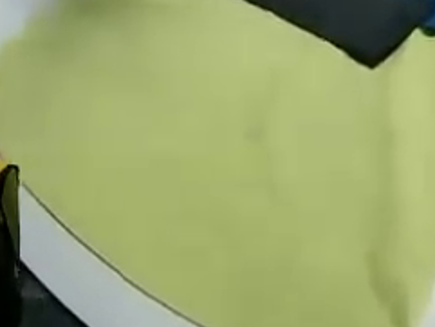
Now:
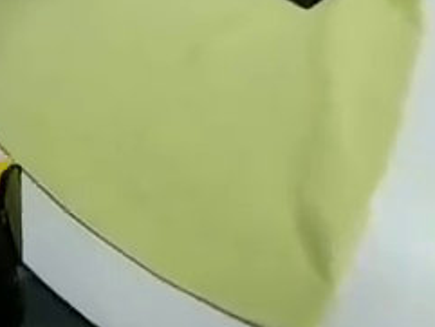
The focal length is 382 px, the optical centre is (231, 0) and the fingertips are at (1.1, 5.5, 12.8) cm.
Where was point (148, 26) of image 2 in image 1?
[199, 77]
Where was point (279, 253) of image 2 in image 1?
[350, 315]
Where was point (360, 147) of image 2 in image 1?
[428, 213]
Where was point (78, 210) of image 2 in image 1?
[136, 277]
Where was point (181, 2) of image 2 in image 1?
[232, 54]
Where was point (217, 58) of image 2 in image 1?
[275, 116]
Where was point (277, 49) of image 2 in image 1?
[340, 111]
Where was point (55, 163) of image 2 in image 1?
[102, 221]
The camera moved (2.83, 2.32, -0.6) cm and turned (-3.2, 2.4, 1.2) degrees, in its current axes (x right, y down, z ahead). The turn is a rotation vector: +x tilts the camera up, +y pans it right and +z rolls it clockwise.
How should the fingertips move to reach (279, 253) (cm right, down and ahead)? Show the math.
Match in image 1: (350, 315)
Lens distortion: too large to triangulate
Depth ≈ 14.5 cm
Right of the camera ≈ 2.2 cm
Down from the camera ≈ 11.5 cm
Offset = (right, down, depth) − fingertips = (2.2, 11.5, 14.5) − (1.1, 5.5, 12.8) = (1.1, 6.0, 1.7) cm
Between the fingers? no
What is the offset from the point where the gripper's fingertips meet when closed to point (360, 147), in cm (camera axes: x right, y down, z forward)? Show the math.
Match in image 1: (428, 213)
Lens distortion: too large to triangulate
Depth ≈ 18.0 cm
Right of the camera ≈ 6.7 cm
Down from the camera ≈ 7.6 cm
Offset = (right, down, depth) − fingertips = (6.7, 7.6, 18.0) − (1.1, 5.5, 12.8) = (5.6, 2.1, 5.2) cm
Between the fingers? no
